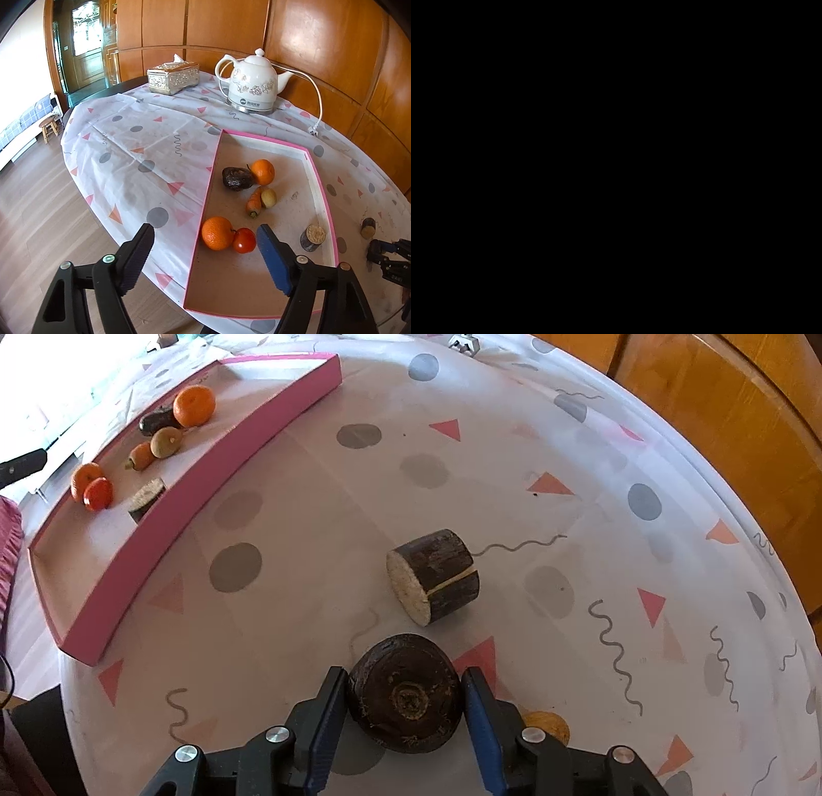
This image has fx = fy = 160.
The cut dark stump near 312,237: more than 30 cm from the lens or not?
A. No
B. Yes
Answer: A. No
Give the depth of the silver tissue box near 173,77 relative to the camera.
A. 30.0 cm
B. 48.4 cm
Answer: B. 48.4 cm
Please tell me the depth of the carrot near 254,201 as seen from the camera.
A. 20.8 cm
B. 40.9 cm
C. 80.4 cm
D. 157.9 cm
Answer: A. 20.8 cm
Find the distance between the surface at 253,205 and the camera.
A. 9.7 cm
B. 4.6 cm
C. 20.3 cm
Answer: C. 20.3 cm
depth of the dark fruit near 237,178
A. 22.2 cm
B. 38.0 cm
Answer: A. 22.2 cm
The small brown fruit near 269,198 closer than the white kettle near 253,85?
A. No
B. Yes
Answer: B. Yes
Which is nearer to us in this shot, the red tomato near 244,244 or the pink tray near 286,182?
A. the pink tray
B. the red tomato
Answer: B. the red tomato
